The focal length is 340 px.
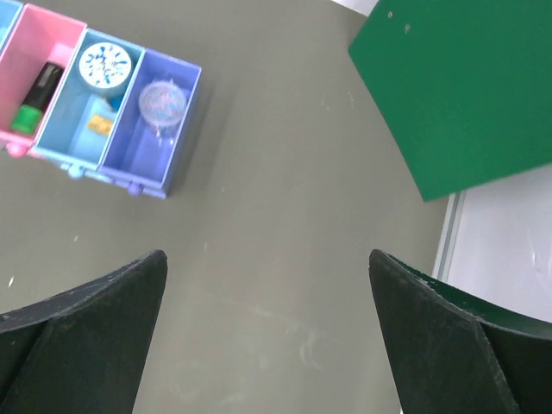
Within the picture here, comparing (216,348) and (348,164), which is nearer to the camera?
(216,348)

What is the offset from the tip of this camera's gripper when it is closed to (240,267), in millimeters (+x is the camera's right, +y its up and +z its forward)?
(-47, -62, 330)

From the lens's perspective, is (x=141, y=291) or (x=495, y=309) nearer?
(x=495, y=309)

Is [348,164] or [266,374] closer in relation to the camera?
[266,374]

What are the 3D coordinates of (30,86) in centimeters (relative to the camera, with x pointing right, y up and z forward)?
(-33.3, 16.7, 45.3)

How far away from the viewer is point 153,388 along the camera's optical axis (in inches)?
17.14

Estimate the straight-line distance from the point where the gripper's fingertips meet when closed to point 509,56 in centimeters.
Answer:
34.5

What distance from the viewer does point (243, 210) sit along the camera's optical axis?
0.492m

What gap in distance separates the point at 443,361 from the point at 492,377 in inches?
0.75

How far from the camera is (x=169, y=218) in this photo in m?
0.472

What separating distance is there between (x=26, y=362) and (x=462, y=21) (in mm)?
453

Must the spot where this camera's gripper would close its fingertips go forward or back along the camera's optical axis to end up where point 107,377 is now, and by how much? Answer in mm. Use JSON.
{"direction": "back", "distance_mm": 55}

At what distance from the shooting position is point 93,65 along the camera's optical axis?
41.0cm

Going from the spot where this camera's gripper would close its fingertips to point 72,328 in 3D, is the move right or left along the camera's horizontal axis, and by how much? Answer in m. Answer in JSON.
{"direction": "left", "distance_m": 0.044}

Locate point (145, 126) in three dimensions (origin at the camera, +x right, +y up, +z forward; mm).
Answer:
(-186, 119, 479)

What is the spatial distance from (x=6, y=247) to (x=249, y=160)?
1.111 ft

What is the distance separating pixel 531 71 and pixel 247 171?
34.8 cm

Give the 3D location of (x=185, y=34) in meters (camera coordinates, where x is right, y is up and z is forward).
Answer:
(-0.140, 0.270, 0.516)

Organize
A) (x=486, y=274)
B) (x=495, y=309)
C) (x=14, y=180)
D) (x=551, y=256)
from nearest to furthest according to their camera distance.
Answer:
(x=495, y=309)
(x=551, y=256)
(x=14, y=180)
(x=486, y=274)

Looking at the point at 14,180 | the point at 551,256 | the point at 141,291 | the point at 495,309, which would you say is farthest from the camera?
the point at 14,180

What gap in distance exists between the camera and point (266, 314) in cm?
47.6

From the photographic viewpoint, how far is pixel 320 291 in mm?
494

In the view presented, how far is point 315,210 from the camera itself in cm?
51.2

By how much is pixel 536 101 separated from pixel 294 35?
0.365 metres

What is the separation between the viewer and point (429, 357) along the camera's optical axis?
9.3 cm

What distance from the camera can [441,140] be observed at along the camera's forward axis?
0.461 metres

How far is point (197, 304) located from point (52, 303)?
39.2 centimetres
